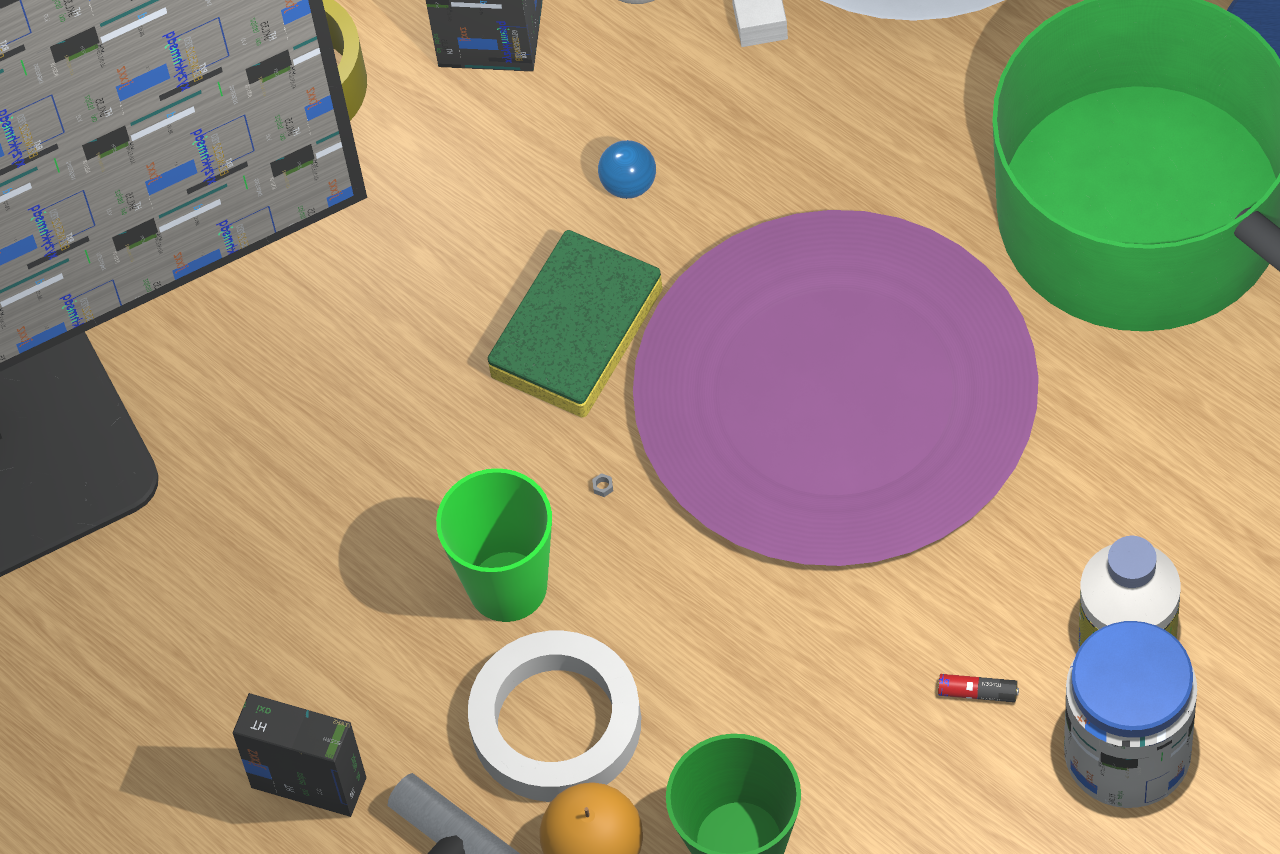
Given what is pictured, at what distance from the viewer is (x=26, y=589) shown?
309.2cm

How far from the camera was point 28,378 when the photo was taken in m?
3.156

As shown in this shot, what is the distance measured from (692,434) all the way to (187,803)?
0.414 metres

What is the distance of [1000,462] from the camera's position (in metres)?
3.073

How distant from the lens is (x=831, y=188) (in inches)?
125.84

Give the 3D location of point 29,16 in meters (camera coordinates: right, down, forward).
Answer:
(-0.359, -0.242, 2.753)

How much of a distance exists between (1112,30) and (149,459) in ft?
2.324

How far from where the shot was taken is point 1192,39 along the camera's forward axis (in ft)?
10.337

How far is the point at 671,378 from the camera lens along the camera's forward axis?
3.121 meters

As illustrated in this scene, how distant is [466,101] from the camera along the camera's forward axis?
127.91 inches

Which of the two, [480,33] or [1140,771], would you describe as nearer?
[1140,771]

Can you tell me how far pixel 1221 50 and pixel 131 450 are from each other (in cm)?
77.9

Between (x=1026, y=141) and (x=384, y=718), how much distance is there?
60.1 cm

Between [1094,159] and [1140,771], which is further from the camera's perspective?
[1094,159]

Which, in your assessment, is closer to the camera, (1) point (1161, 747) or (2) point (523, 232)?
(1) point (1161, 747)

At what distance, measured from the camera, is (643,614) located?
305.3 centimetres

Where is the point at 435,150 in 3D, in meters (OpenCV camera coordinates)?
(-0.141, -0.191, 3.232)
